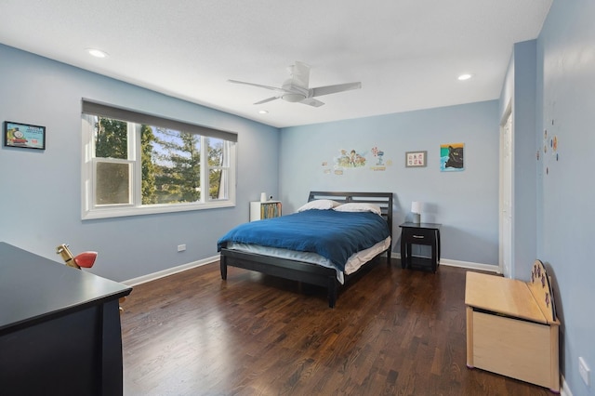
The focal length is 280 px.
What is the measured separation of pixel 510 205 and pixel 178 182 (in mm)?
4192

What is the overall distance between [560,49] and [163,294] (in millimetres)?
4077

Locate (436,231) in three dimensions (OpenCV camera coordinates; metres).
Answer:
(2.02, 0.48, 4.14)

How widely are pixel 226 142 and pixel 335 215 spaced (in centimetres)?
229

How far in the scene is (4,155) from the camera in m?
2.61

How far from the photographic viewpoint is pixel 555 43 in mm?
1890

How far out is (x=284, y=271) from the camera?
3.25 metres

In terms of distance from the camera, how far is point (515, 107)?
8.11ft

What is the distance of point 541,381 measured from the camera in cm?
175

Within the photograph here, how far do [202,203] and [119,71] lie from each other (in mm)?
2112

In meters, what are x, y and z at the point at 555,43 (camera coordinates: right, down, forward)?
(1.71, -1.03, 1.89)

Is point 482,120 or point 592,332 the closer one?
point 592,332

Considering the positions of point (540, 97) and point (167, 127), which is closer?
point (540, 97)

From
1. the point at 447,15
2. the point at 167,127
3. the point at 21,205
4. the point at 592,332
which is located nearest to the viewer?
the point at 592,332

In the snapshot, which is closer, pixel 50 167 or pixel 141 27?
pixel 141 27

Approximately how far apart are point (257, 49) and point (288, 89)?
0.44m

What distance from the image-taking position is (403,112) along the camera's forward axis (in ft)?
15.7

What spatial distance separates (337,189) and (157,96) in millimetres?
3352

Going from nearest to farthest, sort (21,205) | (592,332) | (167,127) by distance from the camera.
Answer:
1. (592,332)
2. (21,205)
3. (167,127)

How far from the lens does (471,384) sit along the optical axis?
70.3 inches

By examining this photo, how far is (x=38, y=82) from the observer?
279cm

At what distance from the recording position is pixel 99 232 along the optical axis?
3.28 meters

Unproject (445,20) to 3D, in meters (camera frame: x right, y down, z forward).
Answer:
(1.12, -1.34, 2.15)
